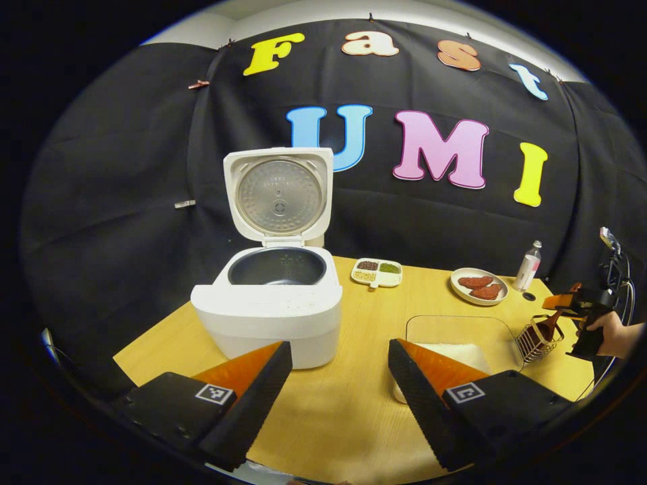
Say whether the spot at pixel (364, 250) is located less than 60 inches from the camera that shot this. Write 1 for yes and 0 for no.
1
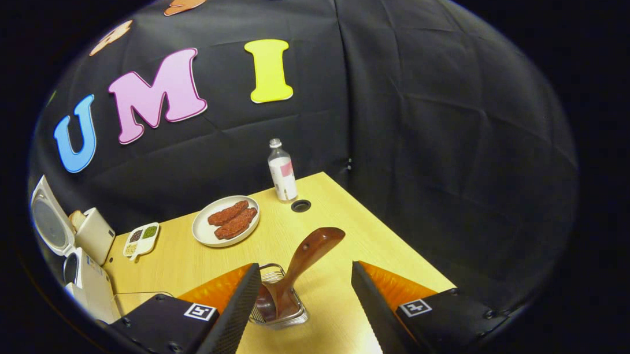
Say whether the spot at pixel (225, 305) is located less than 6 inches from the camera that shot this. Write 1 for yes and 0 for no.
1
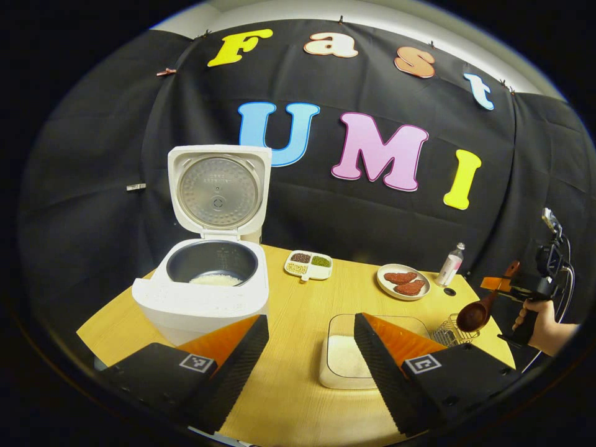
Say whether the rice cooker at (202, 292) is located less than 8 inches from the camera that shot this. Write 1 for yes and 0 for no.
0
